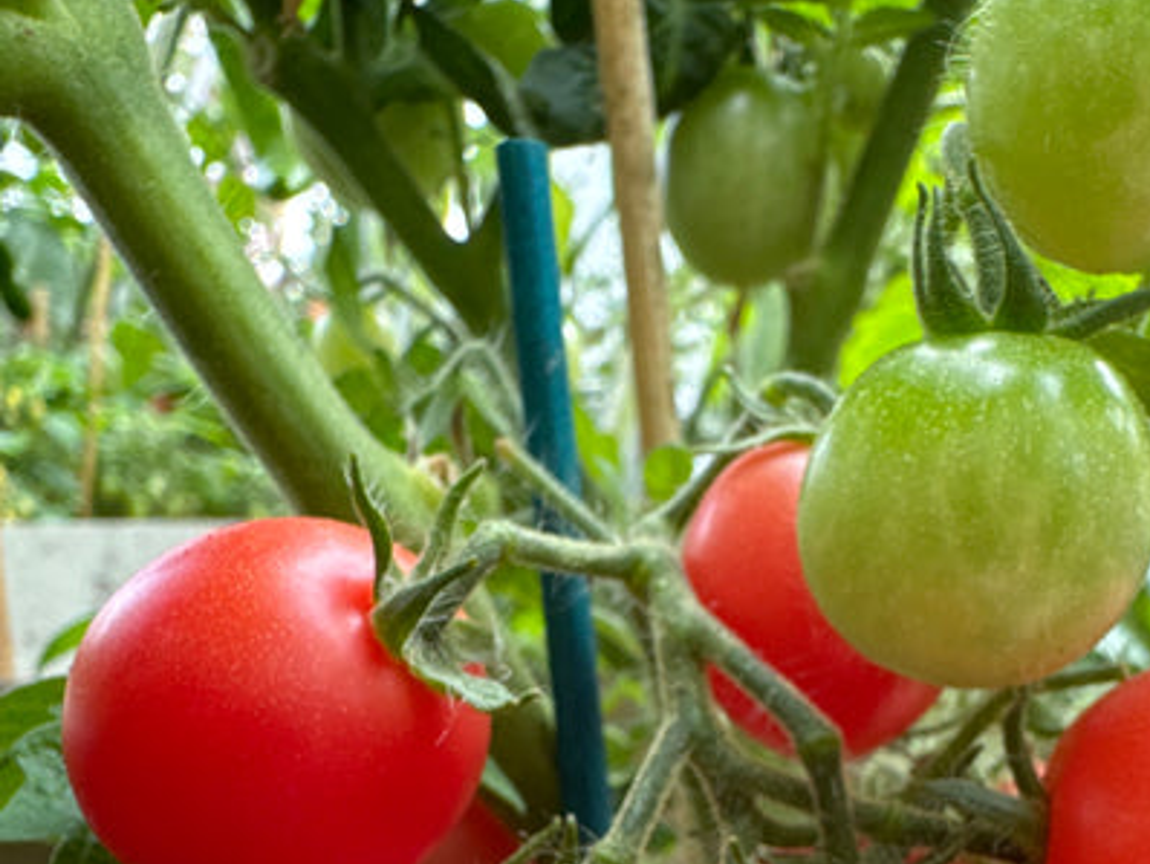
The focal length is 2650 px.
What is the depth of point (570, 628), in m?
0.222
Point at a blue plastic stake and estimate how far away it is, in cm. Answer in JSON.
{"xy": [561, 463], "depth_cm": 22.8}
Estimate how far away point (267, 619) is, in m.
0.179
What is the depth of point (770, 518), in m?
0.204
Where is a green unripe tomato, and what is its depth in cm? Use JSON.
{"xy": [980, 507], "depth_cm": 16.2}
